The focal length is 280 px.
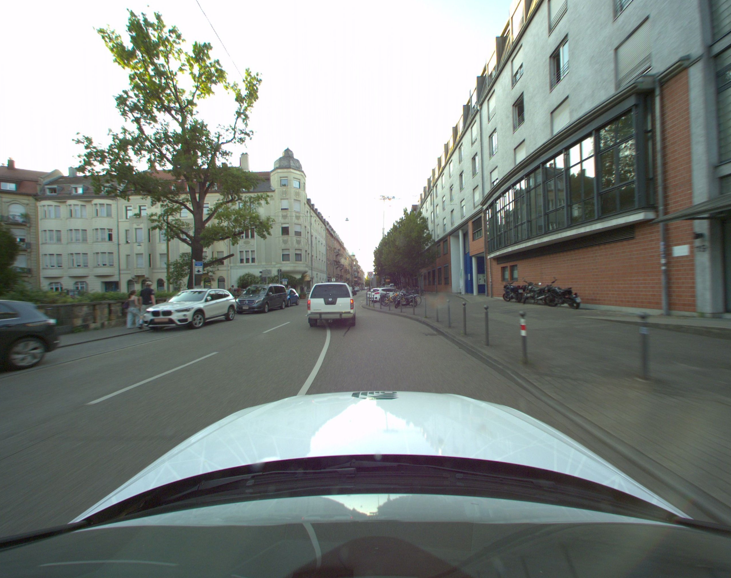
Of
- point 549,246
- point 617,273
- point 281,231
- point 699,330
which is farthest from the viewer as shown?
point 281,231

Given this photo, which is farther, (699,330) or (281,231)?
(281,231)

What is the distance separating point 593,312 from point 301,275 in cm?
3616

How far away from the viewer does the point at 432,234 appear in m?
36.3

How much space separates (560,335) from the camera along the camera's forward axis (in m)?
6.80

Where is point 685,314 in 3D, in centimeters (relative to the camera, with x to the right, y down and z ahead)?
(937, 75, 792)

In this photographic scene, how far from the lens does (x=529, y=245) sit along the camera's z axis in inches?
561

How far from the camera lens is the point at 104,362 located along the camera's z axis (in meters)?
6.31

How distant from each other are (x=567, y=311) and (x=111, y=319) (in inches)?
727

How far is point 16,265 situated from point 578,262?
26648 millimetres

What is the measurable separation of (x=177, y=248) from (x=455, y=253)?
39215 mm

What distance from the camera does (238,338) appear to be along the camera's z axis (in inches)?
345

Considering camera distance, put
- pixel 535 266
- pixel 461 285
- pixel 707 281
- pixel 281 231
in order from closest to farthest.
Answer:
pixel 707 281, pixel 535 266, pixel 461 285, pixel 281 231

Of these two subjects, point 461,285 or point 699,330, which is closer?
point 699,330

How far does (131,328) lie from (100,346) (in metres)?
3.78

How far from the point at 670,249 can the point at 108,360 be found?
15521mm

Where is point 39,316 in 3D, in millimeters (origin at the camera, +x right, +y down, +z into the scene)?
(-7041, 577, 6111)

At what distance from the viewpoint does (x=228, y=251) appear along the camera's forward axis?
134ft

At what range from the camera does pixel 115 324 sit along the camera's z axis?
11812 mm

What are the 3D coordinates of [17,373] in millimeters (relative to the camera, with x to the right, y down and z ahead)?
(-6726, 1599, 5488)

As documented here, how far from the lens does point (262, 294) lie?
1805 centimetres

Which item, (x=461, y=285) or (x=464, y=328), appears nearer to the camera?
(x=464, y=328)

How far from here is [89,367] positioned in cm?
581
